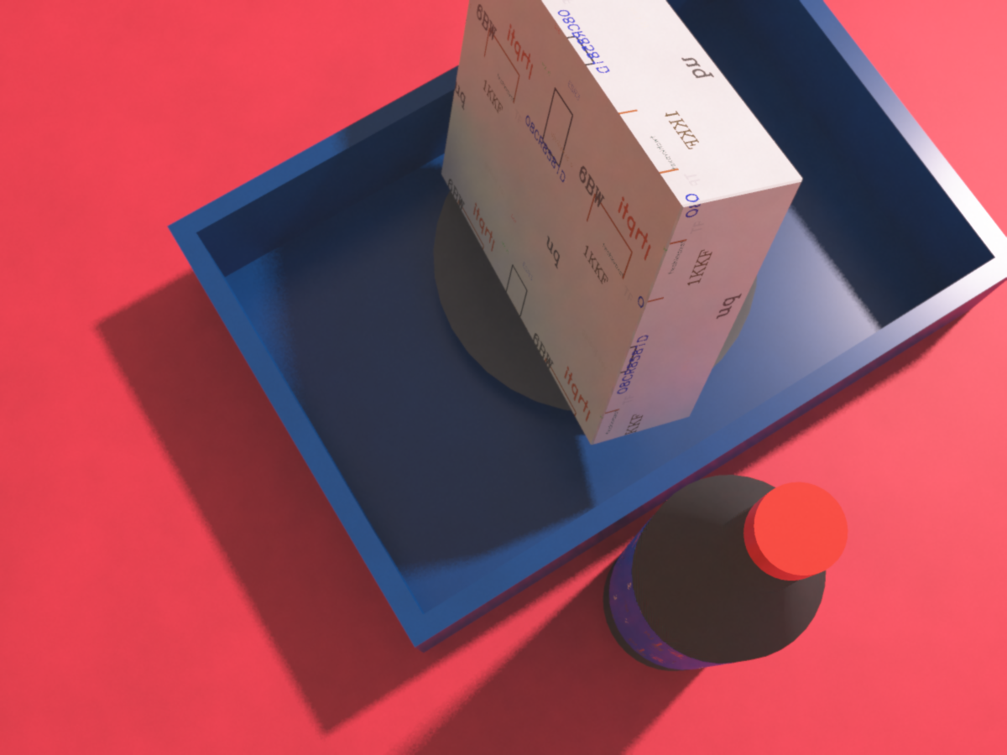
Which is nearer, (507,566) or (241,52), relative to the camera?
(507,566)

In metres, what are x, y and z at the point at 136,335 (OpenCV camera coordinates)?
(-0.216, -0.025, 0.721)

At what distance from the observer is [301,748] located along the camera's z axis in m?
0.662

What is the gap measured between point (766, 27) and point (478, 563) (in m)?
0.366

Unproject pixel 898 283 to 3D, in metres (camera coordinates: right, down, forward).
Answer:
(0.234, -0.056, 0.728)

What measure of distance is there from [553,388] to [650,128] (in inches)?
8.67

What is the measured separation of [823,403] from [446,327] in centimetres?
22.4

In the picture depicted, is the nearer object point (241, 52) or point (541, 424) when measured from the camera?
point (541, 424)

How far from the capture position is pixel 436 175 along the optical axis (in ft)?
2.442

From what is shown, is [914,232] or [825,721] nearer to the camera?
[825,721]

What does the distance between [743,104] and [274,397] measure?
0.910ft

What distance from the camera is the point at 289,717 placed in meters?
0.666

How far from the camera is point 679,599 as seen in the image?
0.481 m

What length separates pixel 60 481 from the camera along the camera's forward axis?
698mm

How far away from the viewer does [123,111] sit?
0.757 meters

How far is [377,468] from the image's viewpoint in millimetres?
698

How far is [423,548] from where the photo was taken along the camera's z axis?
68.7cm

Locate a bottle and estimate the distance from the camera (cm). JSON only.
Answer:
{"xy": [724, 573], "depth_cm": 45.0}
